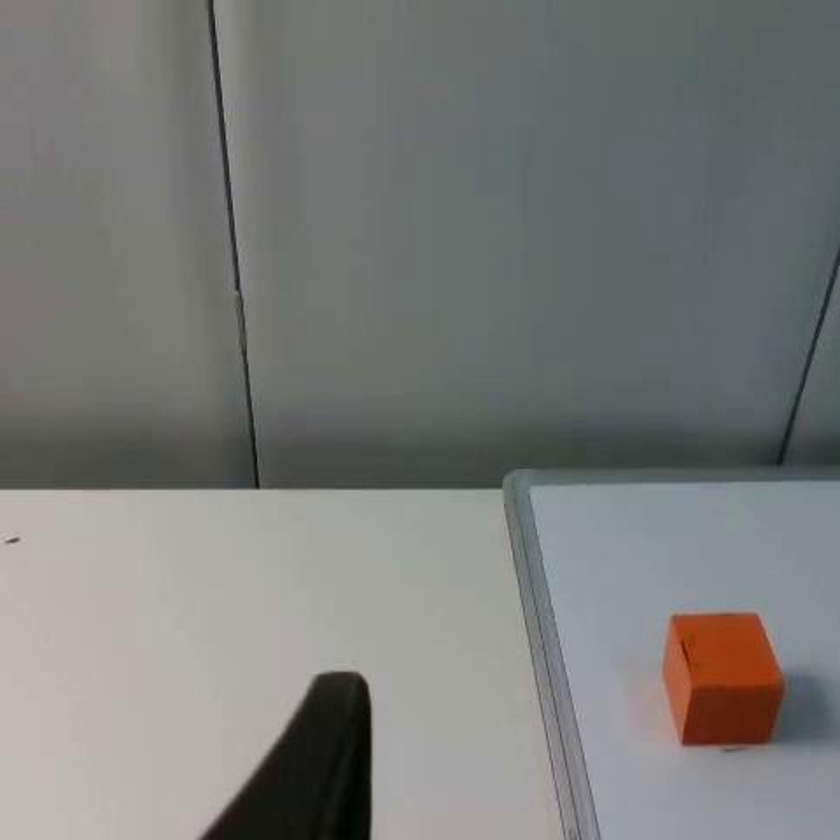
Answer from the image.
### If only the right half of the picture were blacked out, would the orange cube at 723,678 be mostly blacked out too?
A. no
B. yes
B

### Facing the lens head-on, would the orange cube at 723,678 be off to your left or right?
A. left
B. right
A

